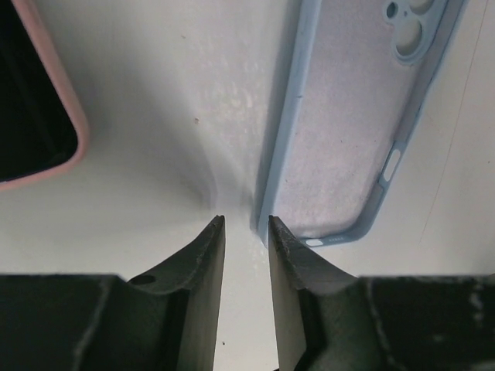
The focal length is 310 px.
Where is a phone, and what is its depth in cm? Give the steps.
Pixel: (43, 124)
Endpoints: (44, 26), (44, 178)
Span in pixels = 178 - 26 = 152 px
Real span ~ 5.2 cm
Depth = focal length * real span / span in pixels = 310 * 5.2 / 152 = 10.6 cm
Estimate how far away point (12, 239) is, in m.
0.133
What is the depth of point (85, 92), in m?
0.115
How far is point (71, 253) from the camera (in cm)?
14.6
